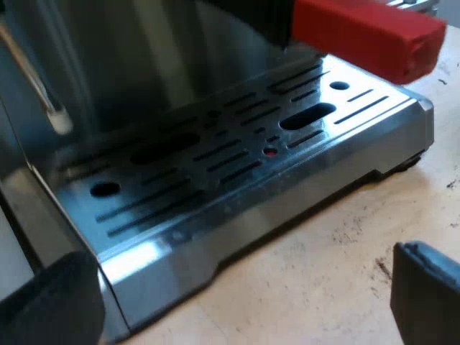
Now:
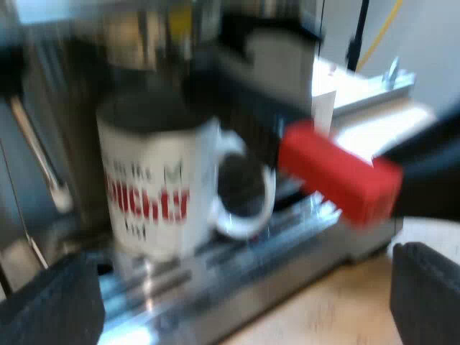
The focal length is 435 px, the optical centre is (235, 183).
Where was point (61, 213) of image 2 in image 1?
[62, 135]
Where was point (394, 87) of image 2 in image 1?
[417, 2]
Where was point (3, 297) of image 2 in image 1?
[5, 225]
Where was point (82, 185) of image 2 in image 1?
[80, 103]
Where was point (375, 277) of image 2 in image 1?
[403, 190]
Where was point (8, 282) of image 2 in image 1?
[10, 207]
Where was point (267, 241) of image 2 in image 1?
[283, 153]
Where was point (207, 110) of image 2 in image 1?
out of view
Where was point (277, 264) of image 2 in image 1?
[296, 175]
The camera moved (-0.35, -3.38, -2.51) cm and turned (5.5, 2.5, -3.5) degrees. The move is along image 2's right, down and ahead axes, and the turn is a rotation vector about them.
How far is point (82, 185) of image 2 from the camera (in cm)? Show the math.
Same point in image 1: (80, 103)
Lens distortion: small
Without the rotation = (80, 103) rotated by (-5.5, -2.5, 3.5) degrees = (65, 135)
Parallax in y = 135 - 185 = -50 px
Pixels from centre = 135 - 183 = -48 px
Depth = (focal length · move down - pixels from centre · move ahead) / parallax = (435 · (-3.38) - (-48) · (-2.51)) / (-50) = (-1470.3 - 120.48) / (-50) = -1590.78 / (-50) = 31.8 cm
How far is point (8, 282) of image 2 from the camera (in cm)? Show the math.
Same point in image 1: (10, 207)
Lens distortion: small
Without the rotation = (10, 207) rotated by (-5.5, -2.5, 3.5) degrees = (-19, 235)
Parallax in y = 235 - 282 = -47 px
Pixels from centre = 235 - 183 = 52 px
Depth = (focal length · move down - pixels from centre · move ahead) / parallax = (435 · (-3.38) - 52 · (-2.51)) / (-47) = (-1470.3 - (-130.52)) / (-47) = -1339.78 / (-47) = 28.5 cm
